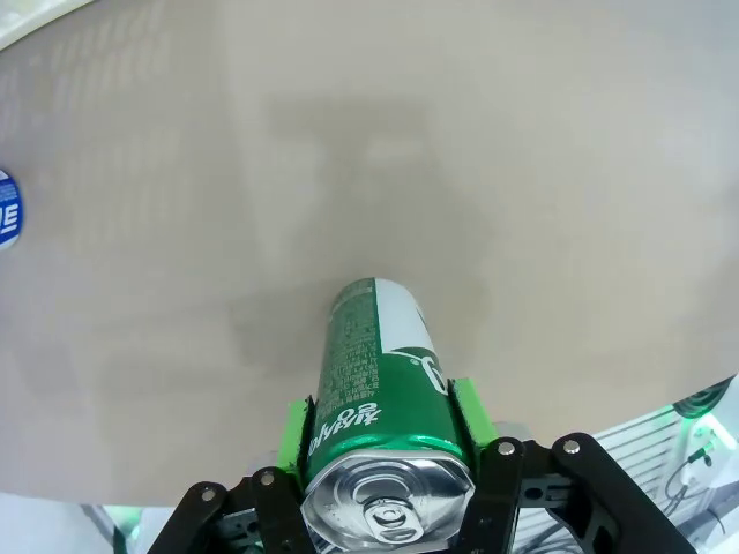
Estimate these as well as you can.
What distance separates point column 232, row 212 from the camera? Report lengths in centimeters. Digits only.
21.4

What distance separates point column 388, row 435 from the camera? Report lengths in centimeters. Digits only.
9.9

What distance separates point column 102, row 77 from the camera? Report lengths in centimeters. Digits only.
17.9

What distance separates point column 728, row 375 from the camera? Report lengths in centimeters. Digits only.
30.0

